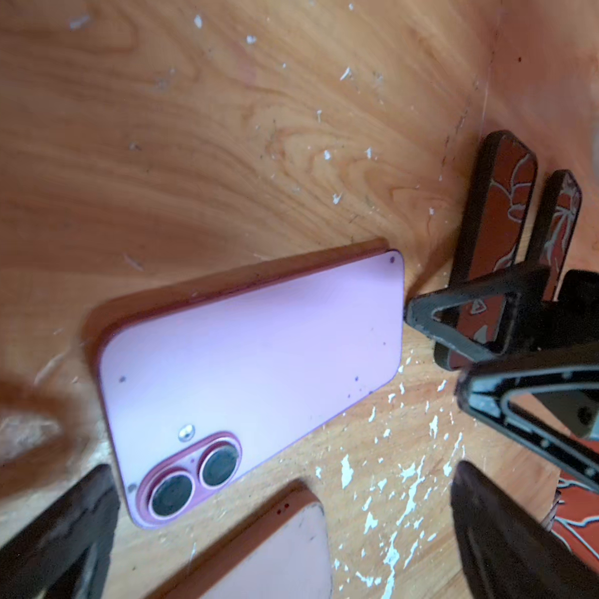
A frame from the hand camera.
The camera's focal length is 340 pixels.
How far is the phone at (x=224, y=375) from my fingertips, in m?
0.040
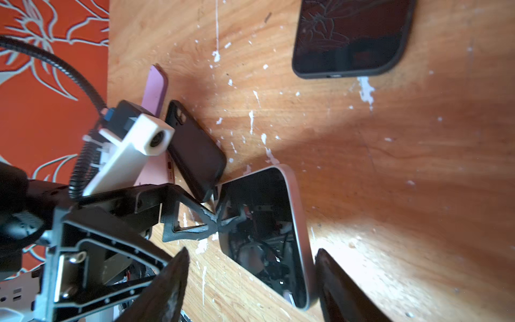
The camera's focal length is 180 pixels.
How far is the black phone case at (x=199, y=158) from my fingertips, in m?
0.172
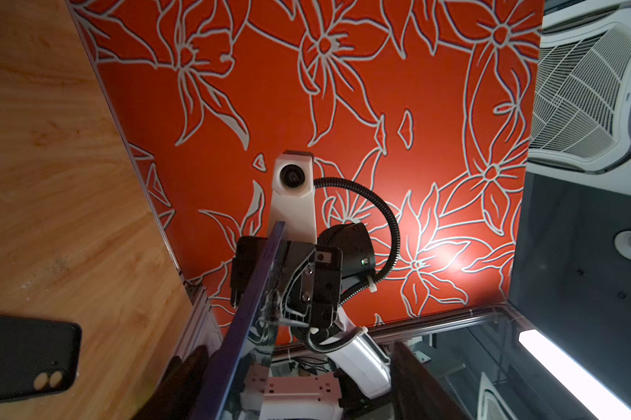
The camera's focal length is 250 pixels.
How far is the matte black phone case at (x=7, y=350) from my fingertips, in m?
0.355
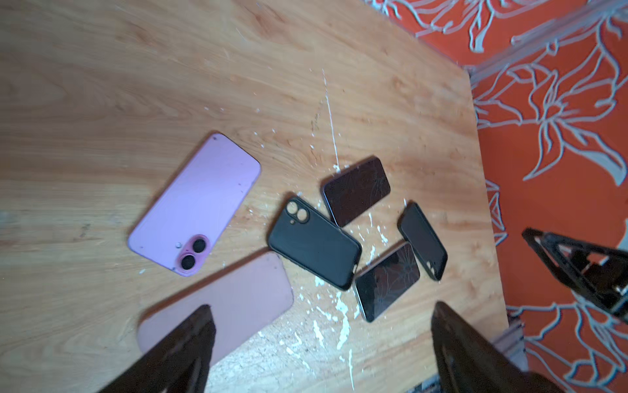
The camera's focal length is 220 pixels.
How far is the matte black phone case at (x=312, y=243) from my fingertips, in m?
0.224
